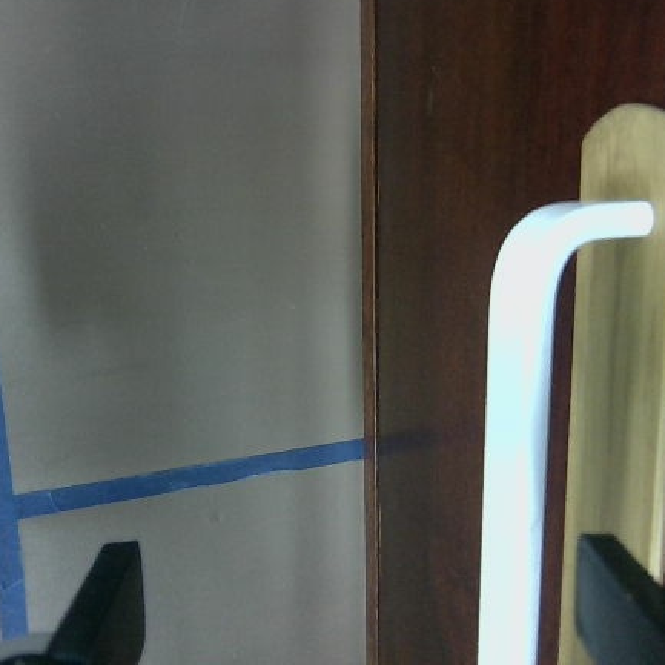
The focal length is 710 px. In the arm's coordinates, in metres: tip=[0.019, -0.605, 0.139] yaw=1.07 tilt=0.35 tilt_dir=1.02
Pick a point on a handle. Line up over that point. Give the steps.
Handle: at (545, 238)
Where the gripper would land: (210, 397)
Error right in the picture ~ 0.034 m
Error up in the picture ~ 0.071 m
Picture right, in the arm's axes = (cos(yaw), sin(yaw)) = (cos(1.07), sin(1.07)) = (0.480, 0.877)
Picture up, in the arm's axes = (-sin(yaw), cos(yaw)) = (-0.877, 0.480)
Move = error right * picture right + error up * picture up = 0.034 * (0.480, 0.877) + 0.071 * (-0.877, 0.480) = (-0.046, 0.064) m
Goal = tip + move = (0.019, -0.605) + (-0.046, 0.064) = (-0.027, -0.541) m
Distance to move = sqrt((-0.046)**2 + 0.064**2) = 0.079 m
Lined up before moving (within 0.02 m)? 0.079 >= 0.02, so no
